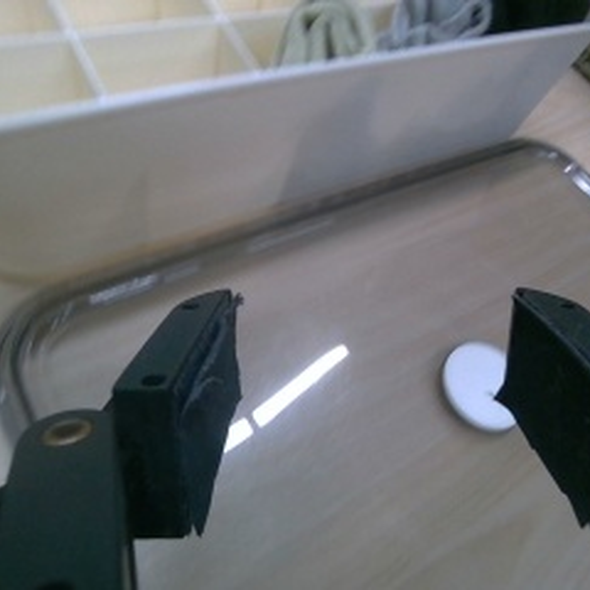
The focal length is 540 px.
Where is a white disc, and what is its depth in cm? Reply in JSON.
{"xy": [475, 384], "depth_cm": 20.3}
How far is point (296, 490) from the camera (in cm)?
17.1
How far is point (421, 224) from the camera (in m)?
0.25
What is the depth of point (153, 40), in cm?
20.0
